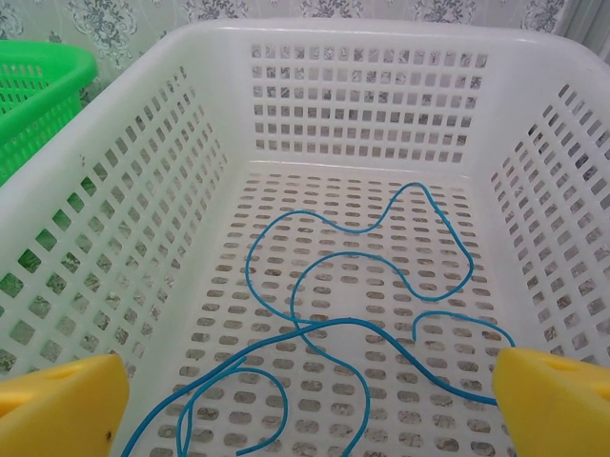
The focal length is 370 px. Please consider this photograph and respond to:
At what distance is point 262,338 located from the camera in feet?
0.682

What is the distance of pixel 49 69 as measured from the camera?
1.027 feet

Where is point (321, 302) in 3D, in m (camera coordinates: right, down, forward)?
(0.009, 0.045, 0.227)

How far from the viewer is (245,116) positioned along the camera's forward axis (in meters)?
0.292

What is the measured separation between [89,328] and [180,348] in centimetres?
5.8

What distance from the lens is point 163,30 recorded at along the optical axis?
1.264ft

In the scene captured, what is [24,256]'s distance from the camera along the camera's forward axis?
13.5 cm

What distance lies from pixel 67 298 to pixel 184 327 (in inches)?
3.00

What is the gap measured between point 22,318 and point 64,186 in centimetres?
5.4

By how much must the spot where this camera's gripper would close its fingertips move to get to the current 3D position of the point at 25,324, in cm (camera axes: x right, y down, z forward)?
(-10.3, -0.1, 4.0)

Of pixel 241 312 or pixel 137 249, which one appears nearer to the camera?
pixel 137 249

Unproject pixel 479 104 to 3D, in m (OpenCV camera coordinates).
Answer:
(0.128, -0.092, 0.272)

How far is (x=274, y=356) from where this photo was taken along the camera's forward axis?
7.89 inches

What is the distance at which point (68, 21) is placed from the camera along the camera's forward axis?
0.377 m

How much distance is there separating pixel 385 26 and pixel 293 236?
158 millimetres

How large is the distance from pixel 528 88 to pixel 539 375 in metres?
0.238

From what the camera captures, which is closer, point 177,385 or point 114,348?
point 114,348

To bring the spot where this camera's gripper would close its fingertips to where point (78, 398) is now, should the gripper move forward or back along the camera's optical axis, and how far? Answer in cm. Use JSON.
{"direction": "back", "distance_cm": 1.7}

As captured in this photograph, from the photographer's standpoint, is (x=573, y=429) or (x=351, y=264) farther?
(x=351, y=264)

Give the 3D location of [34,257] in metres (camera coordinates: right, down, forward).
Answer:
(-0.103, 0.011, 0.140)

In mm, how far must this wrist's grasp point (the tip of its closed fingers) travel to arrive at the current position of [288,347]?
115

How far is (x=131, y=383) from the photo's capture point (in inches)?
6.88

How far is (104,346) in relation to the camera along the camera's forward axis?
16.2 cm

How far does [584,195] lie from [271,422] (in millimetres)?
194

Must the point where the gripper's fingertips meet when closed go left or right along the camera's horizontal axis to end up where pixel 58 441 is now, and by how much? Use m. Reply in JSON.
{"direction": "left", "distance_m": 0.048}

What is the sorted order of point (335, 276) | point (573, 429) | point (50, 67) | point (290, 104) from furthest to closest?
1. point (50, 67)
2. point (290, 104)
3. point (335, 276)
4. point (573, 429)

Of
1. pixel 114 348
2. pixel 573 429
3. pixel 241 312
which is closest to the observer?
pixel 573 429
